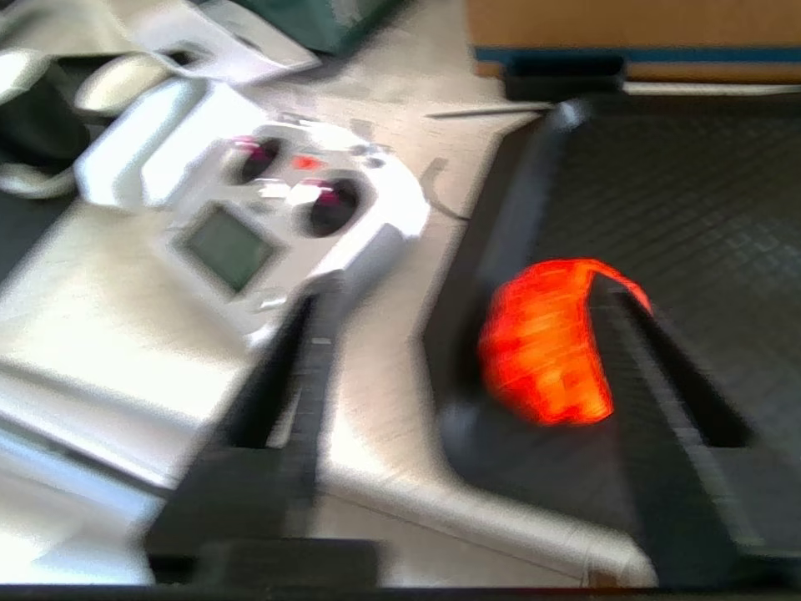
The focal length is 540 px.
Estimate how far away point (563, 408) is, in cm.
27.2
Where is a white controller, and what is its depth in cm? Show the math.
Pixel: (298, 203)
Edges: (206, 304), (366, 140)
Apparent span = √((366 - 206)² + (304 - 140)²) = 229 px
Physical span ≈ 15.8 cm
Distance from the camera = focal length × physical span / apparent span = 540 × 15.8 / 229 = 37.3 cm
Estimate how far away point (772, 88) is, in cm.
40.4
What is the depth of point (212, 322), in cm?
40.5
